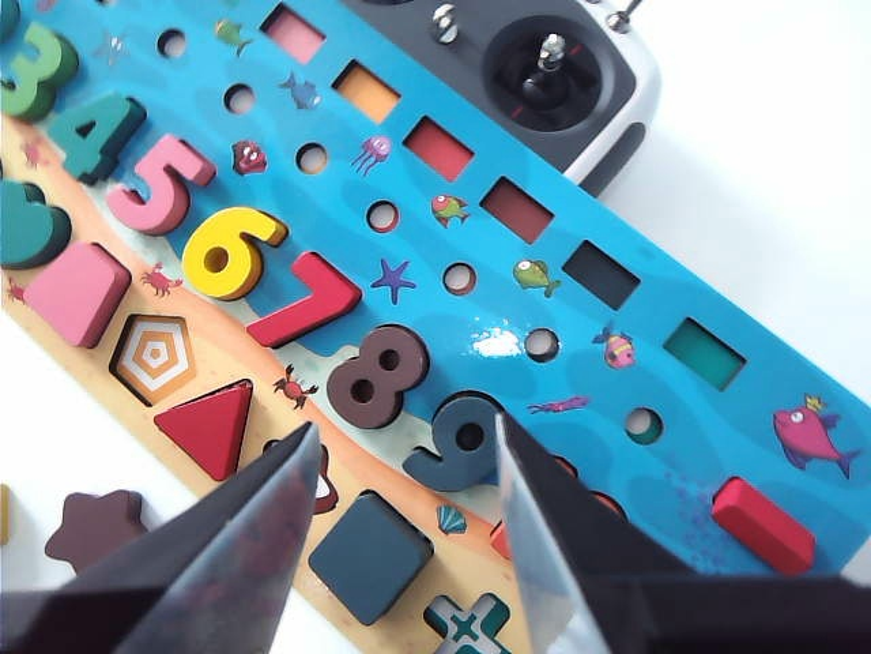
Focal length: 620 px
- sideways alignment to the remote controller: Right by 2.0 inches.
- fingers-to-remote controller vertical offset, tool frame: Up by 2.6 inches.
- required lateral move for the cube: Left.
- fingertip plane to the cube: 2.0 inches.
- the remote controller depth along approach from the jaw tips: 6.4 inches.
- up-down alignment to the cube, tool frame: Down by 3.4 inches.
